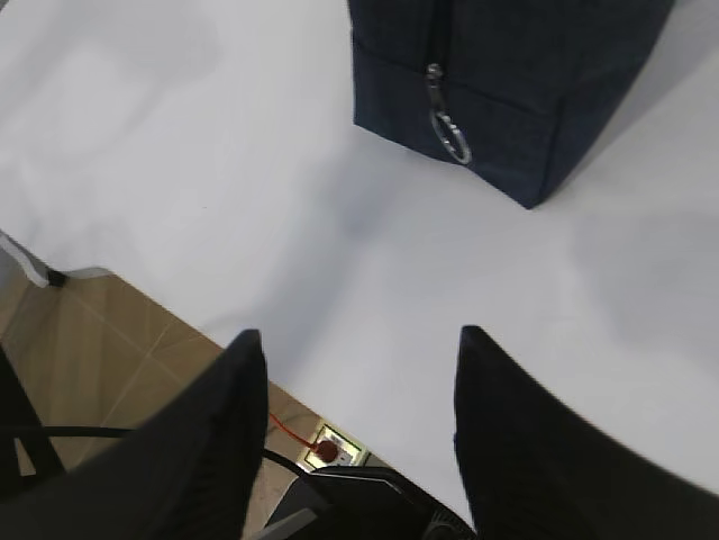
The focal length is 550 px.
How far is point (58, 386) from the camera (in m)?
1.40
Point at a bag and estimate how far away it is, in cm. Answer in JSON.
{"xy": [502, 89], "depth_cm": 22.4}
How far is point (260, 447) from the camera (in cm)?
11.2
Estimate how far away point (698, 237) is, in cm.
26.7
